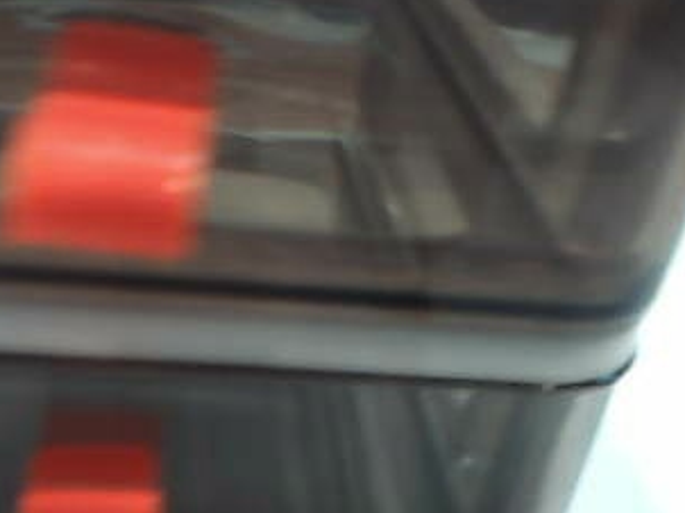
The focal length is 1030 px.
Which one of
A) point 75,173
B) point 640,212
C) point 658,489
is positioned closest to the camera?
point 75,173

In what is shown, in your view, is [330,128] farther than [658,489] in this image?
No

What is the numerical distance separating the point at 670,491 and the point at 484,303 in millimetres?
182

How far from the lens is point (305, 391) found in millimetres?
117

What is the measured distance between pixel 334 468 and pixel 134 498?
0.078 feet

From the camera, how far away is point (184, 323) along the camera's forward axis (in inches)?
4.19

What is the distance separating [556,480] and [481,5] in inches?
2.45

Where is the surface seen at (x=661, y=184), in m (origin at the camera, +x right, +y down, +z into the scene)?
(0.033, -0.007, 0.107)

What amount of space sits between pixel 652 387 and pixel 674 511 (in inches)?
2.26

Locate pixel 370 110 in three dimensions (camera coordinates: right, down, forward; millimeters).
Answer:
(3, -14, 100)

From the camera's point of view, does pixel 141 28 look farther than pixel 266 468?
No

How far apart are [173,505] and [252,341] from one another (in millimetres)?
27

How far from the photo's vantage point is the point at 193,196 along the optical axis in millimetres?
89

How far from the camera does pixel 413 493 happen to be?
4.95 inches

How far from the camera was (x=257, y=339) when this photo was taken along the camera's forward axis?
0.108 meters

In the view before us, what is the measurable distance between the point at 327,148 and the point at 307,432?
3.6 cm

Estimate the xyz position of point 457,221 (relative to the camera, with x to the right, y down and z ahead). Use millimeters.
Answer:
(12, -4, 106)

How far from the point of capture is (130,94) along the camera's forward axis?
92mm

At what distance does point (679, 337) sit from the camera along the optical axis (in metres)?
0.343

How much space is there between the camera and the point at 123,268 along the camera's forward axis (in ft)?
0.339

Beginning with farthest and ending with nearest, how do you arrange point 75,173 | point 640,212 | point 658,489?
1. point 658,489
2. point 640,212
3. point 75,173

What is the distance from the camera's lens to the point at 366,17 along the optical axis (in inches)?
3.75
